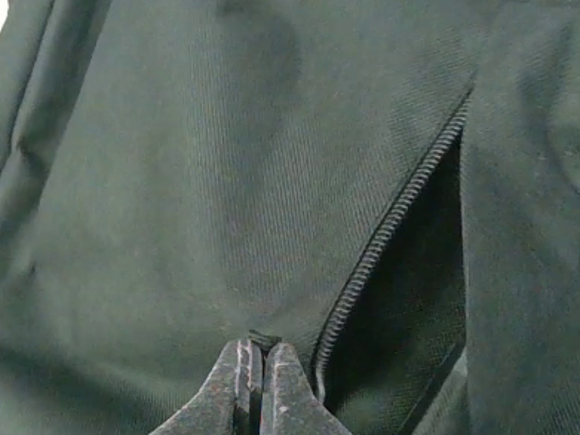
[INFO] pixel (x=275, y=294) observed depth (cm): 21
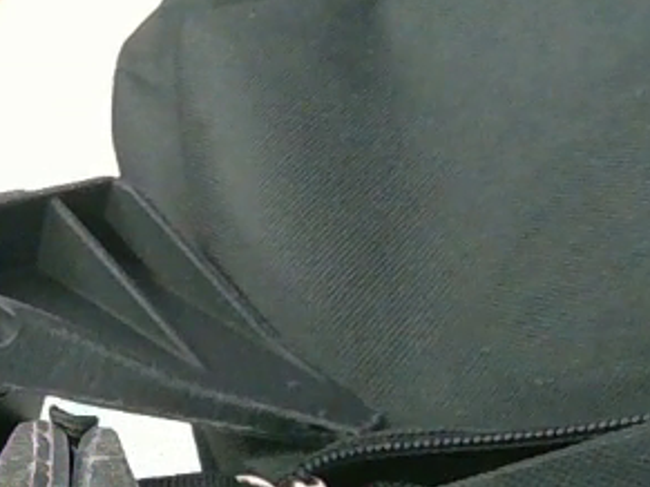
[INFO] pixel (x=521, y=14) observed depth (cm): 25
